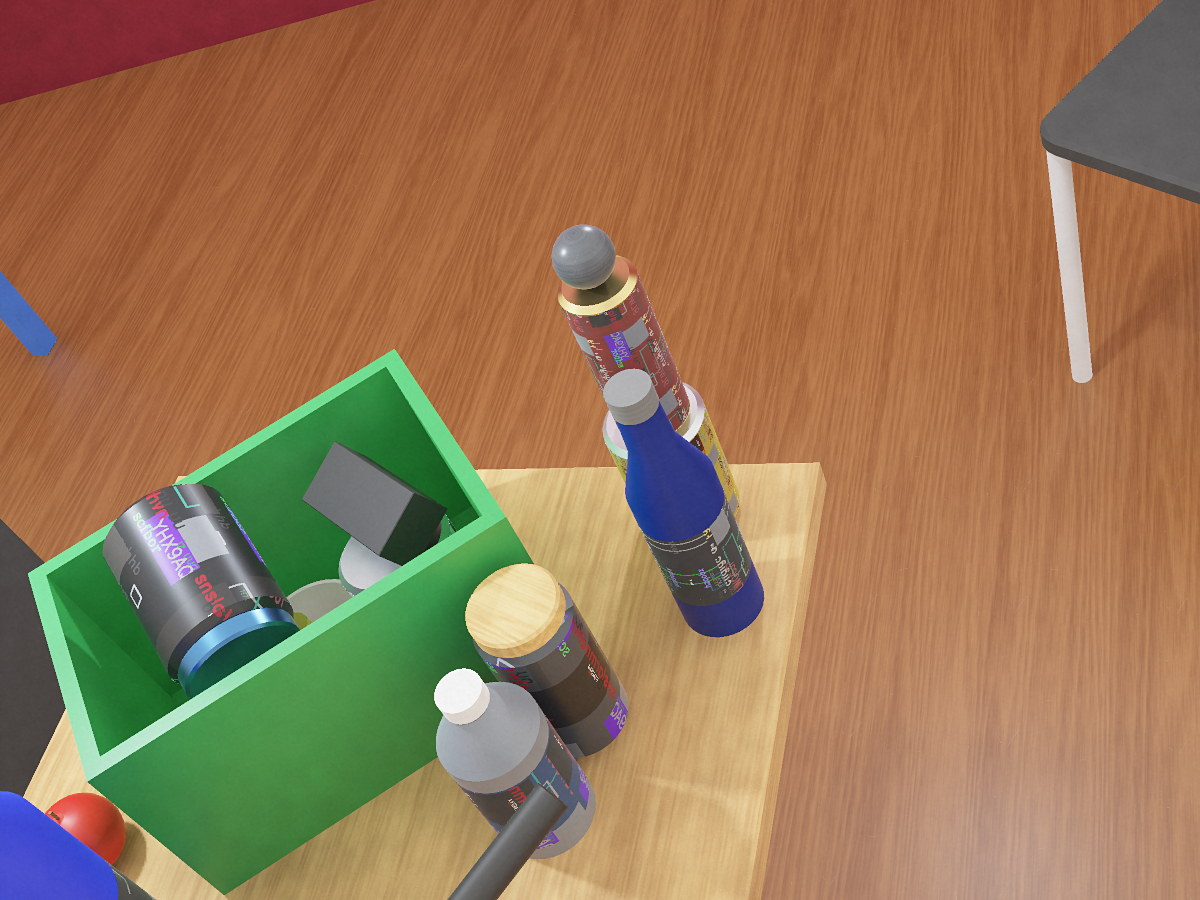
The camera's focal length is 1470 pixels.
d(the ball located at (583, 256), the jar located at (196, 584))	318 mm
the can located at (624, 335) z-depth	929 mm
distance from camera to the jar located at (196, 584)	927 mm
